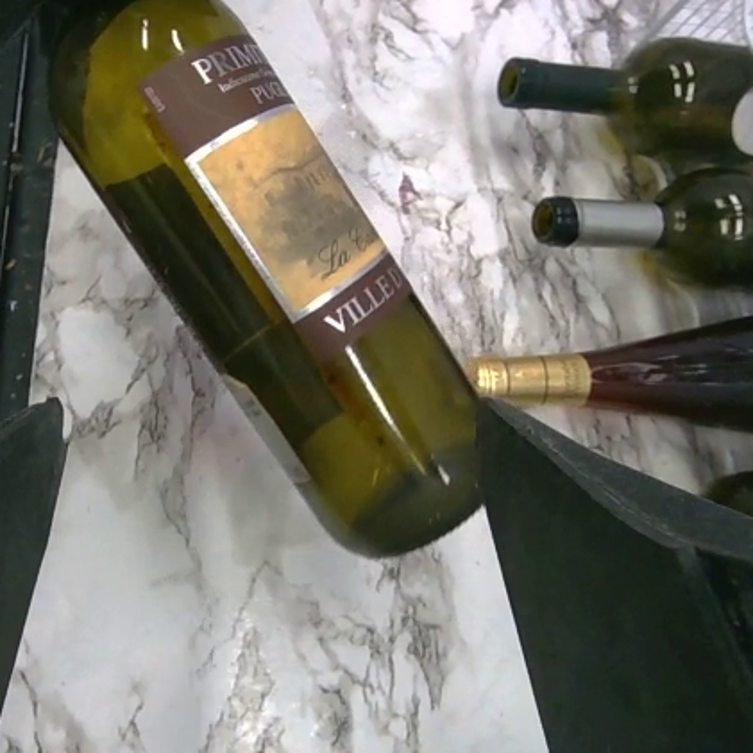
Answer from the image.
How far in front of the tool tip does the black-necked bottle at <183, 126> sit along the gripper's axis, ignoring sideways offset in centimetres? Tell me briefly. I'd say 10.0 centimeters.
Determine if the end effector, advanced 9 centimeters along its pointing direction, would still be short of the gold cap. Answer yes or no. yes
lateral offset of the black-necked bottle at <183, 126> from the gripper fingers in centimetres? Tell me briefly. Close to 2.7 centimeters left.
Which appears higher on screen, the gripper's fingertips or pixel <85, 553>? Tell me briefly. In the picture, the gripper's fingertips appear higher than pixel <85, 553>.
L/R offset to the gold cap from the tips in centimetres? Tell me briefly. Estimate: 14.8 centimeters right.
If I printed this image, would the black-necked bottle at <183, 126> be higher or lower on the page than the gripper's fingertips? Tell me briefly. The black-necked bottle at <183, 126> is higher in the image.
